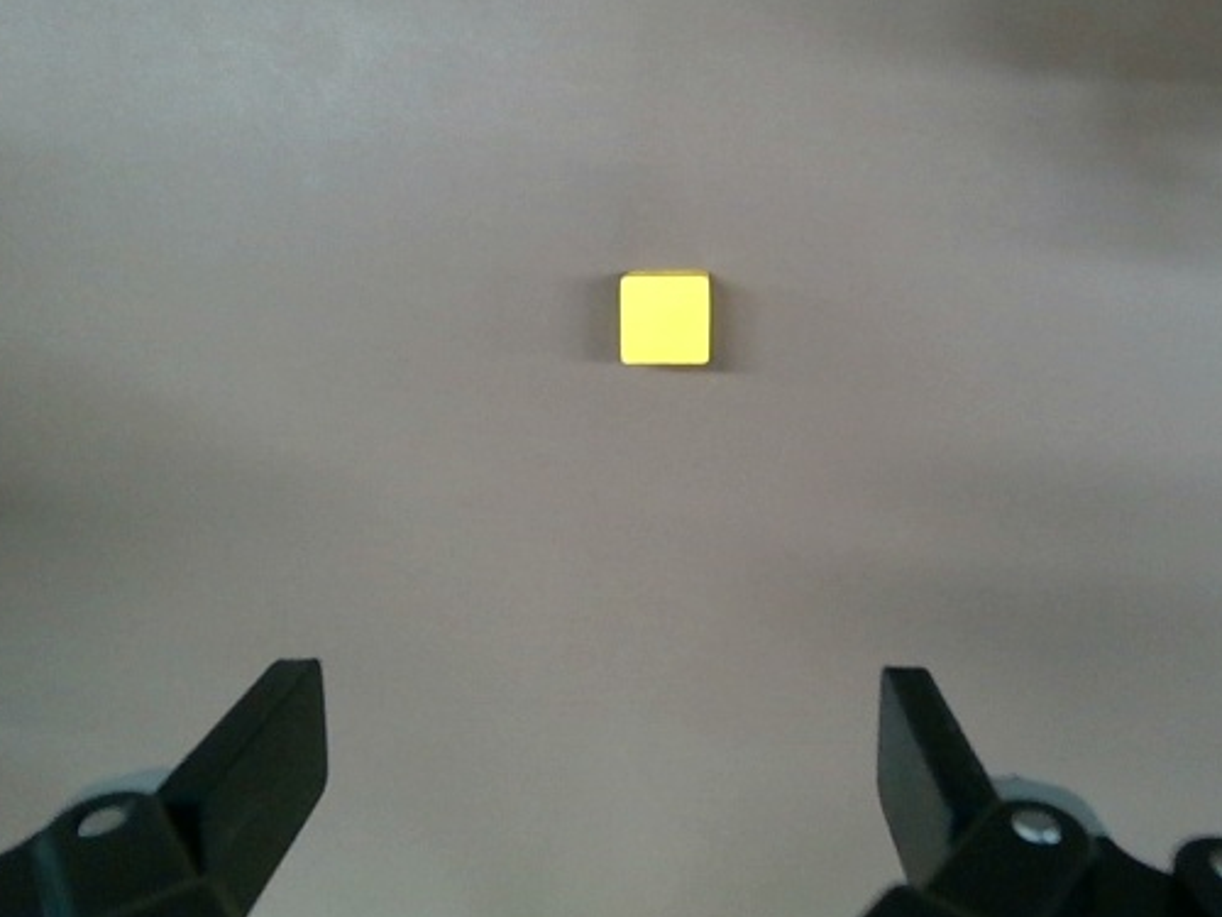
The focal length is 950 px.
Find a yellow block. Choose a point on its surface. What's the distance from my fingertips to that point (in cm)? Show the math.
Where the fingertips would meet: pixel (611, 690), depth ~ 16.4 cm
Yellow block: pixel (663, 304), depth ~ 52.4 cm
Forward = object depth - fingertip depth = 52.4 - 16.4 = 36.0 cm
Right of the fingertips ~ 0.5 cm
Down from the fingertips ~ -8.3 cm
Distance = sqrt(forward**2 + right**2 + down**2) = sqrt(36.0**2 + 0.5**2 + (-8.3)**2) = 36.9 cm
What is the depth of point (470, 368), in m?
0.58
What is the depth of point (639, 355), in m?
0.53
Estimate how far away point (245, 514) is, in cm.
60.3
